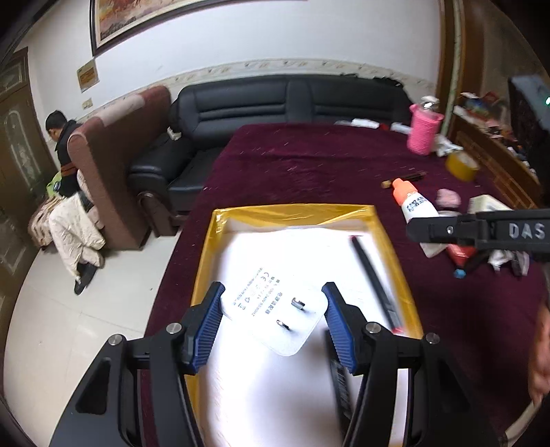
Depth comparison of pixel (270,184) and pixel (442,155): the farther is pixel (442,155).
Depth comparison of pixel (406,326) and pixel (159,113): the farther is pixel (159,113).
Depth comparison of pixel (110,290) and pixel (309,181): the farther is pixel (110,290).
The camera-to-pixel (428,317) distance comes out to 196 millimetres.
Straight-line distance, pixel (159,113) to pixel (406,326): 1734 millimetres.
